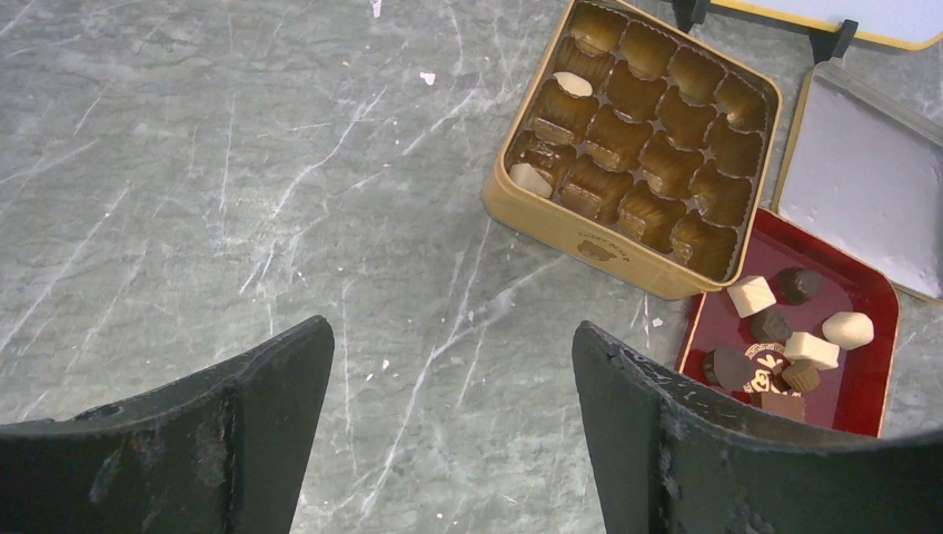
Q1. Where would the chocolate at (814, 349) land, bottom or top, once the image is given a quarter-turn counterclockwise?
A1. top

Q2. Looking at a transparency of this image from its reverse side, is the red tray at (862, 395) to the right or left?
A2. left

